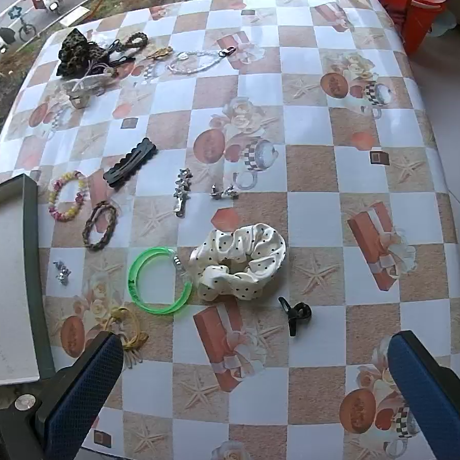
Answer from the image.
Question: check: width of the dotted white scrunchie near column 258, row 243 < 12 centimetres?
Answer: Yes

